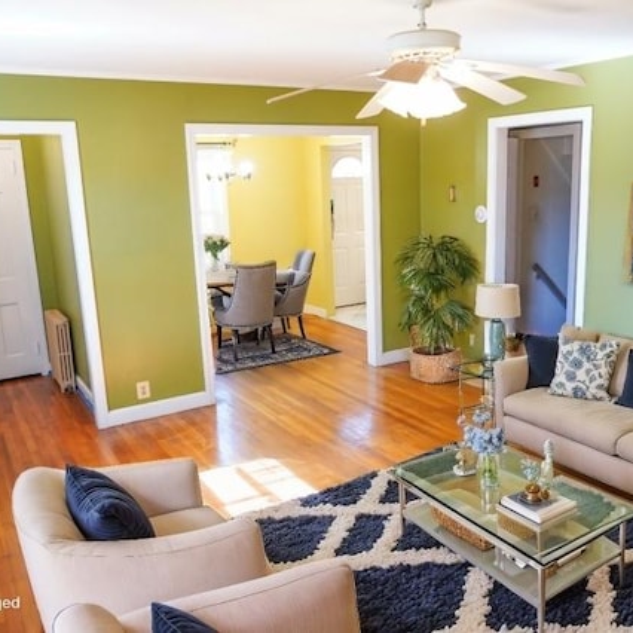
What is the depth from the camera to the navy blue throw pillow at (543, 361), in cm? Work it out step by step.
Edges: (540, 335), (544, 387)
Real size parallel to the image plane ≈ 34.6 cm
Size in pixels = √((544 − 540)² + (387 − 335)²) = 52 px
Focal length ≈ 630 px
Depth = focal length × real size ÷ size in pixels = 630 × 34.6 ÷ 52 = 419.2 cm
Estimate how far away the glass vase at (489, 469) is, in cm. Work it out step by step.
Edges: (488, 454), (487, 487)
Real size parallel to the image plane ≈ 15.6 cm
Size in pixels = √((488 − 487)² + (487 − 454)²) = 33 px
Depth = focal length × real size ÷ size in pixels = 630 × 15.6 ÷ 33 = 297.8 cm
